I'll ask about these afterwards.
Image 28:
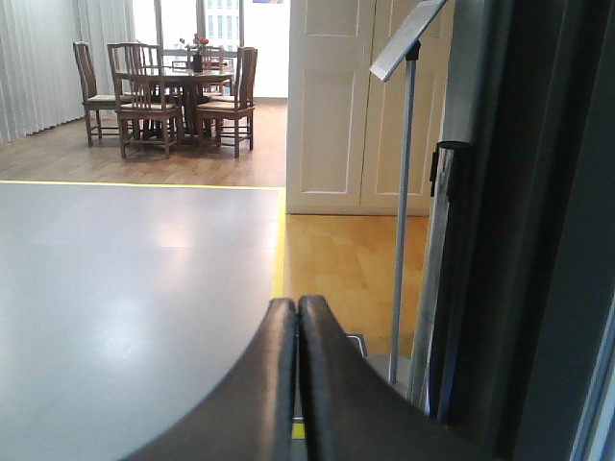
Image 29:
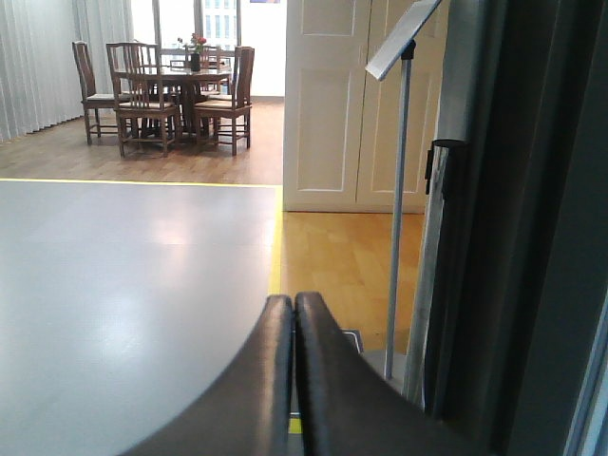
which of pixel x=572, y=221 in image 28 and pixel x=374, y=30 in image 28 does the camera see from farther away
Pixel x=374, y=30 in image 28 is more distant.
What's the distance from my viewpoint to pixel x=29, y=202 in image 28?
It's about 2.87 metres away.
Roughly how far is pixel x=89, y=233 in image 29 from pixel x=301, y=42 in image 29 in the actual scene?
Somewhere around 1.43 metres.
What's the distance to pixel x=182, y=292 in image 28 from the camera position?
The depth is 1.86 metres.
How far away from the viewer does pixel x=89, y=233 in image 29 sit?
That's 2.37 metres.
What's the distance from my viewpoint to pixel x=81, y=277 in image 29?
Roughly 1.94 metres from the viewpoint.
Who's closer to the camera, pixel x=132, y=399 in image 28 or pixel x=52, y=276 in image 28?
Pixel x=132, y=399 in image 28 is closer.
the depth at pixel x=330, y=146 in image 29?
2.55 metres.
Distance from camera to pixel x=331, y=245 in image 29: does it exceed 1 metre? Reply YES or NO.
YES
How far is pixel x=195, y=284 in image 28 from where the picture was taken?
That's 1.92 metres.
